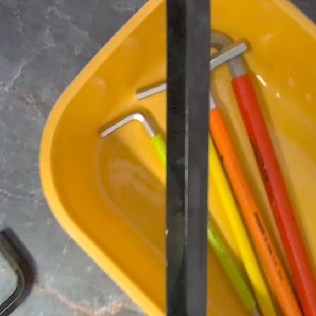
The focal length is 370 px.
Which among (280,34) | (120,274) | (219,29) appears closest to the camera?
(120,274)

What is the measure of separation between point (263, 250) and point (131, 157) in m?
0.10

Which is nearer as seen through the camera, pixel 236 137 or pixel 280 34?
pixel 280 34

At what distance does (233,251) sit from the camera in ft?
0.79

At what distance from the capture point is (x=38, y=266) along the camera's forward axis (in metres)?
0.24

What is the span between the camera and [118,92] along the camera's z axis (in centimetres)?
23.3

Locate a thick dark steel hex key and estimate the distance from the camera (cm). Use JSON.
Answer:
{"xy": [186, 117], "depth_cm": 7.6}

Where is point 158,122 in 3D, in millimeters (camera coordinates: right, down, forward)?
(1, -23, 252)

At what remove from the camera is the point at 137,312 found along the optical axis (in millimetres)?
240

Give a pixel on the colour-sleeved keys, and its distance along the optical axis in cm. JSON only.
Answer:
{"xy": [280, 202], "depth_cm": 23.4}

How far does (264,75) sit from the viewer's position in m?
0.25

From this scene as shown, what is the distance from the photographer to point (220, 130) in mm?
242

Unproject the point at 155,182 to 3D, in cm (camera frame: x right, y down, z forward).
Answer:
(-0.1, 1.5, 24.8)

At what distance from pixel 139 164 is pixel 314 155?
119 mm

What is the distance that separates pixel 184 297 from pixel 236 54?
19.0 centimetres

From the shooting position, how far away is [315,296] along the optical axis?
22.8cm

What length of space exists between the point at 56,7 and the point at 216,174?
0.16 meters

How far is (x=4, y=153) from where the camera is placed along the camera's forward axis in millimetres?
253

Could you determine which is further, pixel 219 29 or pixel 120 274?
pixel 219 29
